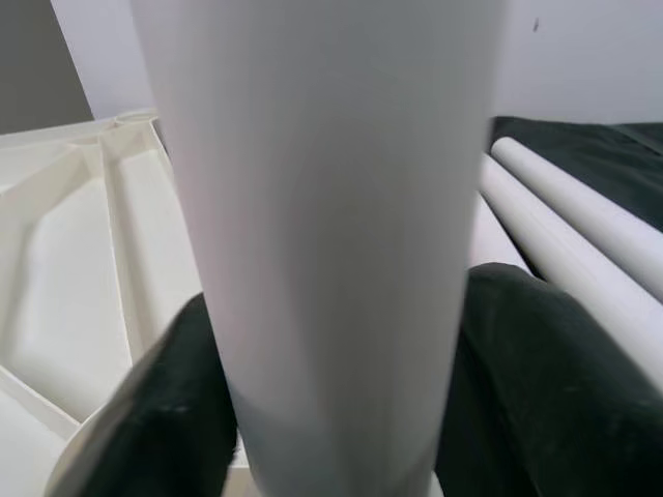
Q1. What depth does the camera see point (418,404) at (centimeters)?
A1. 6.2 centimeters

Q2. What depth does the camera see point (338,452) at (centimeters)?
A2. 6.1 centimeters

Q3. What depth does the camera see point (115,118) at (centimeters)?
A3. 49.0 centimeters

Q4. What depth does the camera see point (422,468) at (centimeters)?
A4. 6.9 centimeters

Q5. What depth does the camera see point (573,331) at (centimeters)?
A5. 6.2 centimeters

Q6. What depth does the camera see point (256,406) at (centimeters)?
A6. 6.1 centimeters

